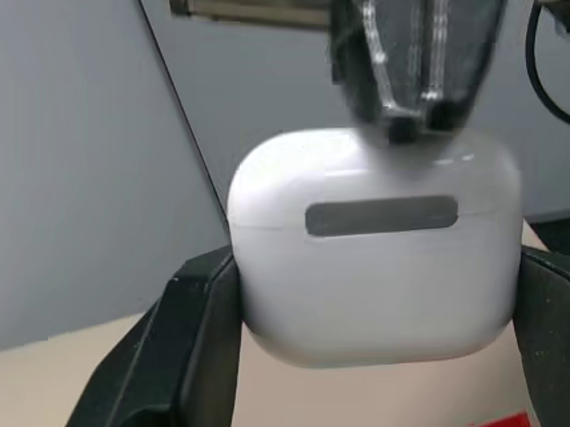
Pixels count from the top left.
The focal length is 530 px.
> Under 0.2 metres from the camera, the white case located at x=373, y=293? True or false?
true
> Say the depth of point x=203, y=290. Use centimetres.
about 8.0 centimetres
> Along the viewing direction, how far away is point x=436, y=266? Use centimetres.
about 8.5 centimetres
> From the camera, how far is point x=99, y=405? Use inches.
about 2.5 inches
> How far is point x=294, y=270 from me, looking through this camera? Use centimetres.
about 8.7 centimetres
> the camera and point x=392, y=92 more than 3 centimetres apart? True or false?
true
